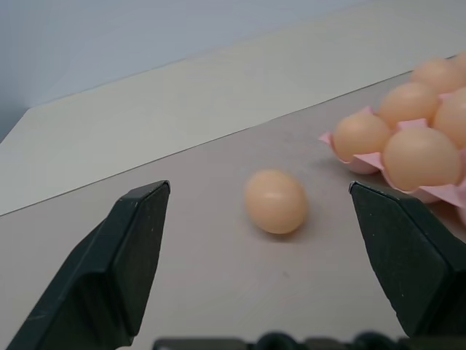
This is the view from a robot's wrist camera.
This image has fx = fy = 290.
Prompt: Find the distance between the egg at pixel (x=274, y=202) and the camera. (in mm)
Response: 176 mm

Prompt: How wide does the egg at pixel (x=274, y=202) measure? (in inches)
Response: 1.6 in

